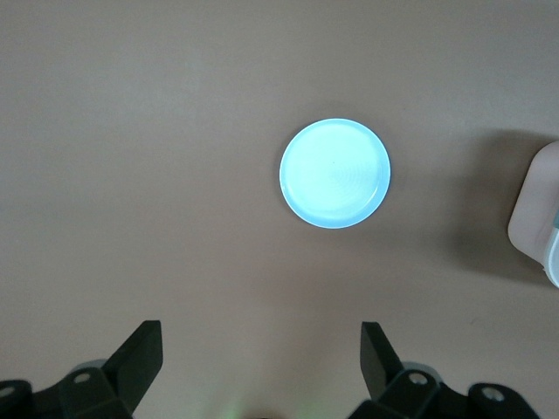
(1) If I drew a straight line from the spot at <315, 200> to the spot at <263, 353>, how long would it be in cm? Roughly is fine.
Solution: ~33 cm
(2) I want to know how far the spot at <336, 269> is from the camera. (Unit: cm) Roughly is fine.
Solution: ~63 cm
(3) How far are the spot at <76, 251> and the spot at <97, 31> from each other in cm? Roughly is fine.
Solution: ~39 cm
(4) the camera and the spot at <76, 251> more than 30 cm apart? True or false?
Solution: True
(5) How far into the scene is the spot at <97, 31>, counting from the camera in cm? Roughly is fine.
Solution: ~55 cm
